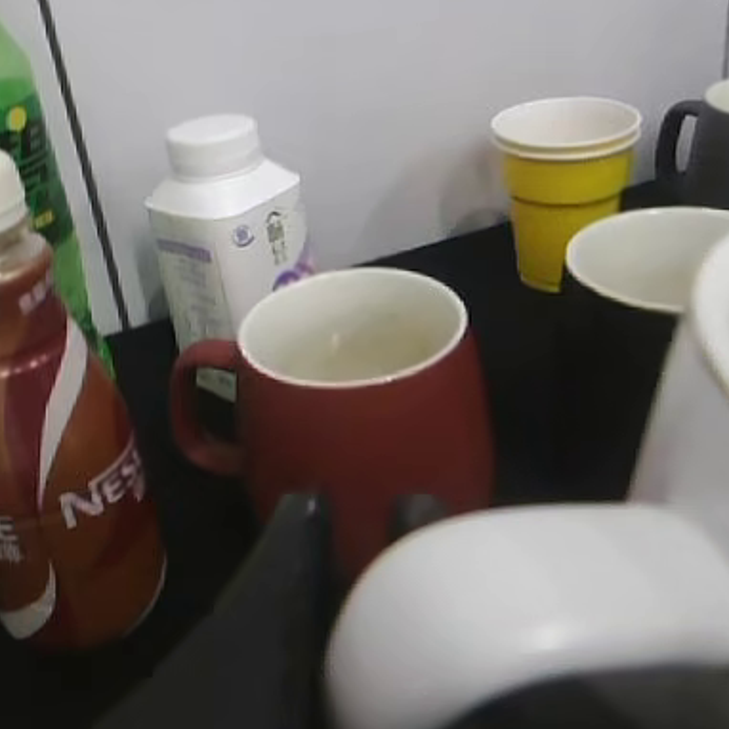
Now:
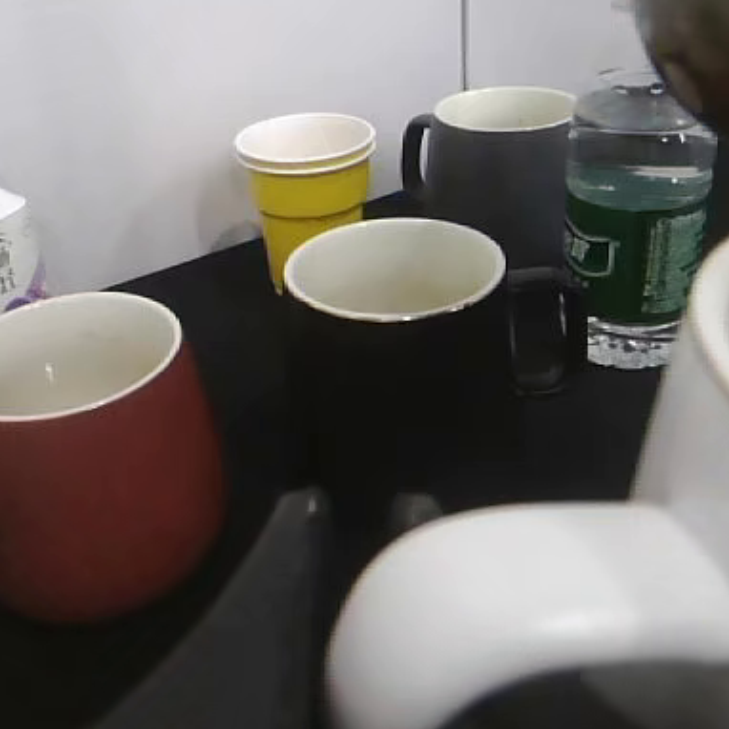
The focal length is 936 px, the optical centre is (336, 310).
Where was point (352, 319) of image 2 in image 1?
[642, 309]
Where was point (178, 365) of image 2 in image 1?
[465, 345]
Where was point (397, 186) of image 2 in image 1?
[650, 175]
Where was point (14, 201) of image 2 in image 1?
[289, 177]
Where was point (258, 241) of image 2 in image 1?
[502, 227]
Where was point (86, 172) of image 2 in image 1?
[343, 152]
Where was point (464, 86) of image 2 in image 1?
[725, 73]
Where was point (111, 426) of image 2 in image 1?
[403, 400]
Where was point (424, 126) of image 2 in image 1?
[686, 113]
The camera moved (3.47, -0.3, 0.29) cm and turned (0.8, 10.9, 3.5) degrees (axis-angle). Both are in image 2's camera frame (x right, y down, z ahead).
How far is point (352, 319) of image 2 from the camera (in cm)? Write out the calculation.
Same point in image 1: (642, 309)
Lens distortion: small
With the camera's turn undone = (642, 309) rotated by (-0.8, -10.9, -3.5) degrees = (454, 309)
Shift in x = 454 − 352 = 102 px
Pixels from centre = 454 − 336 = 118 px
Depth = (focal length × move right − pixels from centre × move ahead) / shift = (936 × 3.47 − 118 × 0.29) / 102 = (3247.92 − 34.22) / 102 = 3213.7 / 102 = 31.5 cm
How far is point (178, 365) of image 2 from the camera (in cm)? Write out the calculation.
Same point in image 1: (465, 345)
Lens distortion: small
With the camera's turn undone = (465, 345) rotated by (-0.8, -10.9, -3.5) degrees = (288, 355)
Shift in x = 288 − 178 = 110 px
Pixels from centre = 288 − 336 = -48 px
Depth = (focal length × move right − pixels from centre × move ahead) / shift = (936 × 3.47 − (-48) × 0.29) / 110 = (3247.92 − (-13.92)) / 110 = 3261.84 / 110 = 29.7 cm
